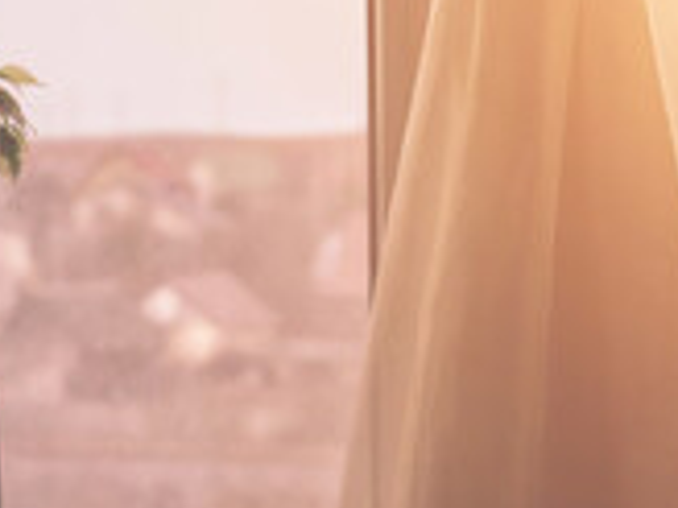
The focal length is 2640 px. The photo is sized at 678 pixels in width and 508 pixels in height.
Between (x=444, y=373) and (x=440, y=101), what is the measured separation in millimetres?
145

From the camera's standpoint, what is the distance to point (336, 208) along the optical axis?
1.70 meters

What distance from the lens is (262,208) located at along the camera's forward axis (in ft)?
5.60

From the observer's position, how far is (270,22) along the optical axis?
5.59ft

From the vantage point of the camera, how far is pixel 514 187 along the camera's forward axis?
1358 millimetres

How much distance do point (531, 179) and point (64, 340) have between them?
0.47 m

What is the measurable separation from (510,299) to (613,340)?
7 centimetres

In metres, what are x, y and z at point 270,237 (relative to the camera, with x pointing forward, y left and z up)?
(1.71, 0.04, 0.01)

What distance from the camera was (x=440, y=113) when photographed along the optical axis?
4.52 ft

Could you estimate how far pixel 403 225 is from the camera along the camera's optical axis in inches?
54.3

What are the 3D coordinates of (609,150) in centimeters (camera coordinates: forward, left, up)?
(139, -14, 5)

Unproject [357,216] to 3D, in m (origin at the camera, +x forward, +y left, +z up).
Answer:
(1.70, -0.01, 0.02)

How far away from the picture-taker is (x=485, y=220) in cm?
135

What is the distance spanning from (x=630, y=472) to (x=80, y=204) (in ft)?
1.61

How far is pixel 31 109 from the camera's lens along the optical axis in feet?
5.68

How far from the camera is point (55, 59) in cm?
173

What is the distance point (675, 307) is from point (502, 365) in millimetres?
100
